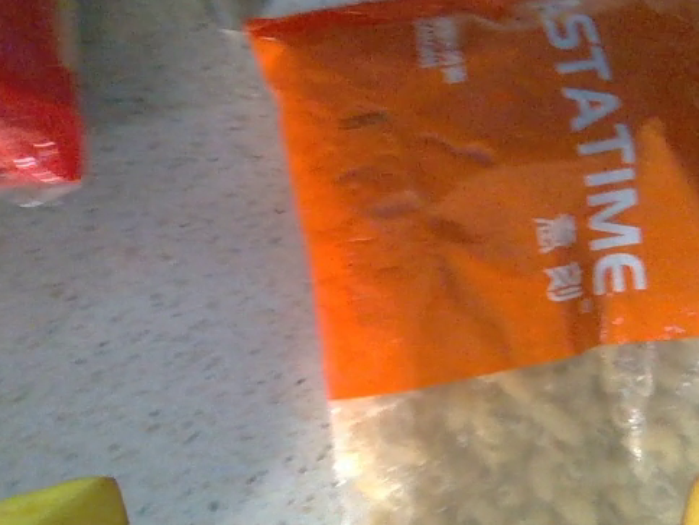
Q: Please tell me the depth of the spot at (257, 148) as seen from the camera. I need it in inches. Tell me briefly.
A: Seen from the camera, the spot at (257, 148) lies at a depth of 9.7 in.
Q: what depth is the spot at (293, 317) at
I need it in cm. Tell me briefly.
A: From the viewpoint of this photo, the spot at (293, 317) is 23.3 cm away.
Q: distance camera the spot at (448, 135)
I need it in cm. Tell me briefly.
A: The range from the camera to the spot at (448, 135) is 18.3 cm.
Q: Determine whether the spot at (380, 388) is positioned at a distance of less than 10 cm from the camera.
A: no
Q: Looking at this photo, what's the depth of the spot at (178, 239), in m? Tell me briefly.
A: Looking through the camera, the spot at (178, 239) is about 0.243 m away.
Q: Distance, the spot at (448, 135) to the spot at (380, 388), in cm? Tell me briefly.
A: As the crow flies, the spot at (448, 135) to the spot at (380, 388) is 8.5 cm.
